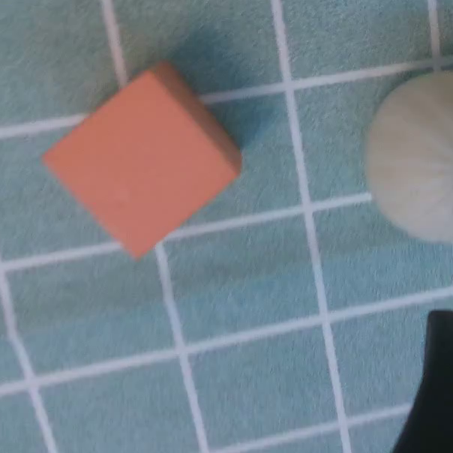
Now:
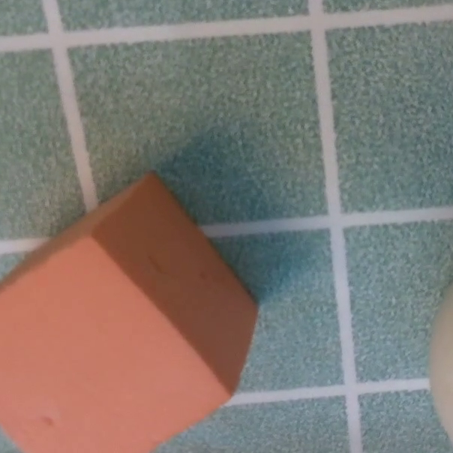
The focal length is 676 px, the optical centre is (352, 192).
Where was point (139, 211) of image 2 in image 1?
[169, 71]
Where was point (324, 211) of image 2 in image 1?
[280, 79]
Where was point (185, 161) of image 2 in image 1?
[187, 50]
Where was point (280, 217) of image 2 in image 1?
[251, 86]
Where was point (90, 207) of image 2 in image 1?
[124, 87]
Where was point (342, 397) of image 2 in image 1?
[301, 215]
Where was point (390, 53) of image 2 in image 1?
out of view
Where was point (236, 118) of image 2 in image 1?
[219, 17]
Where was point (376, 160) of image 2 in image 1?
[312, 40]
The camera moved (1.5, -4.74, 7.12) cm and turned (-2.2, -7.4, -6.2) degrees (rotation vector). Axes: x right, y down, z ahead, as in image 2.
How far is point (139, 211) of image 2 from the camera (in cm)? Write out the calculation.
In image 1: (169, 71)
Lens distortion: small
With the camera's turn undone = (169, 71) rotated by (2.2, 7.4, 6.2) degrees = (274, 33)
Parallax in y = 33 - 211 = -178 px
Pixels from centre = 33 - 192 = -159 px
Depth = (focal length × move down - pixels from centre × move ahead) / parallax = (676 × (-4.74) - (-159) × 7.12) / (-178) = (-3204.24 - (-1132.08)) / (-178) = -2072.16 / (-178) = 11.6 cm
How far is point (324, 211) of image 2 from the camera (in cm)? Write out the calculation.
In image 1: (280, 79)
Lens distortion: small
With the camera's turn undone = (280, 79) rotated by (2.2, 7.4, 6.2) degrees = (381, 50)
Parallax in y = 50 - 211 = -161 px
Pixels from centre = 50 - 192 = -142 px
Depth = (focal length × move down - pixels from centre × move ahead) / parallax = (676 × (-4.74) - (-142) × 7.12) / (-161) = (-3204.24 - (-1011.04)) / (-161) = -2193.2 / (-161) = 13.6 cm
